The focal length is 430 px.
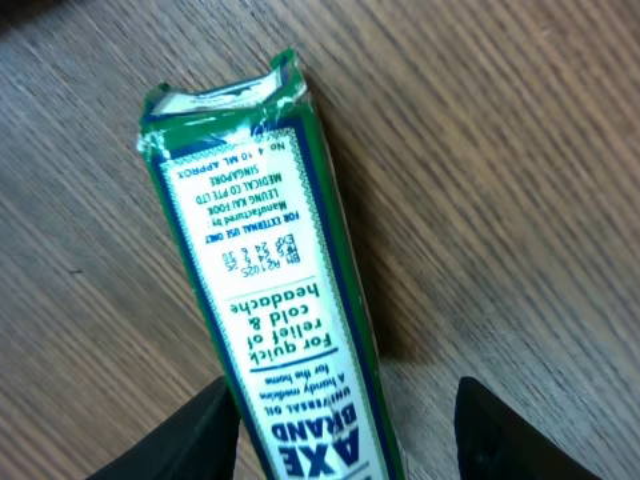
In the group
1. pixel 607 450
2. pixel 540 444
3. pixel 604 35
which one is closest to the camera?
pixel 540 444

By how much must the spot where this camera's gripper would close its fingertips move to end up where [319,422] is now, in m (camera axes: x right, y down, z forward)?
(-0.006, -0.001, -0.014)

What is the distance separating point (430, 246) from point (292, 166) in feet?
0.15

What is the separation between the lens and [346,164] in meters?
0.10

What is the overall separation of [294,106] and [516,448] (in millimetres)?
62

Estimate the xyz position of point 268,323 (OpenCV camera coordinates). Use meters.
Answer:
(-0.009, 0.015, 0.077)

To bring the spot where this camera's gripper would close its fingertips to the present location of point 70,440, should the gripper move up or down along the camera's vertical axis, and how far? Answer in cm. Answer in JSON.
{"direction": "down", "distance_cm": 2.3}

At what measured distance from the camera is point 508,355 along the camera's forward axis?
4.09 inches

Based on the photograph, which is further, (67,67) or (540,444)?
(67,67)

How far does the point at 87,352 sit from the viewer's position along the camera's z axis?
0.396 ft

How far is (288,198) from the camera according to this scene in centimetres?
7.1

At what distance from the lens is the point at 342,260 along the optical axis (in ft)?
0.25

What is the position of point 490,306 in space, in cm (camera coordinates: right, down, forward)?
(4.1, 1.6, 10.2)

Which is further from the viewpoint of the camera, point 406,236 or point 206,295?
point 406,236

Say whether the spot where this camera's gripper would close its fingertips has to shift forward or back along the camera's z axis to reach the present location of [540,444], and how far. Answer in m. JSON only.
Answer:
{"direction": "back", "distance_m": 0.033}

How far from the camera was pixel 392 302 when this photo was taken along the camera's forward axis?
10.5 cm

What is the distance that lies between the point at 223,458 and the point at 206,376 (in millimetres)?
34

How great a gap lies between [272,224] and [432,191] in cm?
4.3

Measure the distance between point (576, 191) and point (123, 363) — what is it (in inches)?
4.80

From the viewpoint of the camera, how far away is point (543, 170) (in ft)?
0.31

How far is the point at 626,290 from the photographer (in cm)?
9.6

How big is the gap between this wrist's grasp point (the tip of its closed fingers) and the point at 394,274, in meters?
0.03

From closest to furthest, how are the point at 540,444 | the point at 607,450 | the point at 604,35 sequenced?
1. the point at 540,444
2. the point at 604,35
3. the point at 607,450

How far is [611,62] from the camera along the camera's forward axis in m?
0.09

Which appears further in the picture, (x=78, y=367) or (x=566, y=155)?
(x=78, y=367)

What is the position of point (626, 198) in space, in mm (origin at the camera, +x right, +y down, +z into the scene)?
(69, -9, 92)

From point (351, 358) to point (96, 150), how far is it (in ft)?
0.26
